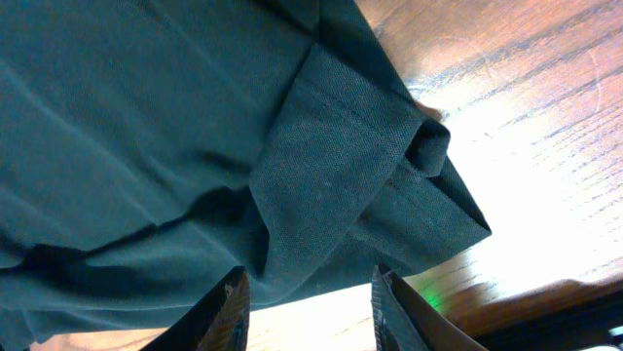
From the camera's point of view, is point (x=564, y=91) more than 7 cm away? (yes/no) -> yes
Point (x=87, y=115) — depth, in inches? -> 7.9 in
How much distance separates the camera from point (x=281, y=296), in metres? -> 0.224 m
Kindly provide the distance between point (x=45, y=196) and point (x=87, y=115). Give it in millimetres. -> 104 mm
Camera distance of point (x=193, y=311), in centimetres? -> 6.8 cm
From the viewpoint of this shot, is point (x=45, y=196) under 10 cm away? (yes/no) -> no
